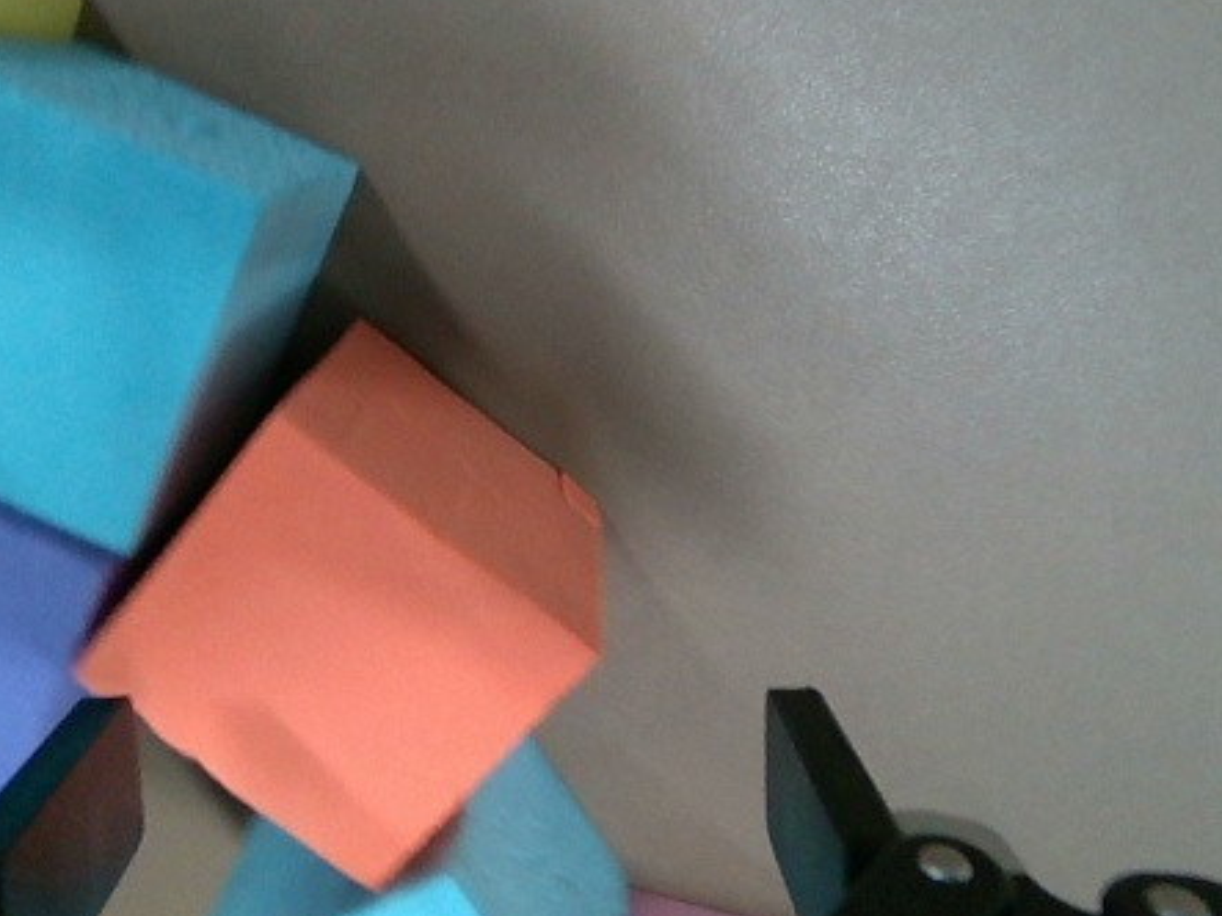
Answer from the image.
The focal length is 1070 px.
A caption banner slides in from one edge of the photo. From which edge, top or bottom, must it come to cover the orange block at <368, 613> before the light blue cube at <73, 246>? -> Bottom.
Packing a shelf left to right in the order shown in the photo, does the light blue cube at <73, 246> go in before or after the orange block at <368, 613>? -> Before.
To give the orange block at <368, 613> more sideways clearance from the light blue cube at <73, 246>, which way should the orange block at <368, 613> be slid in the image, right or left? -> Right.
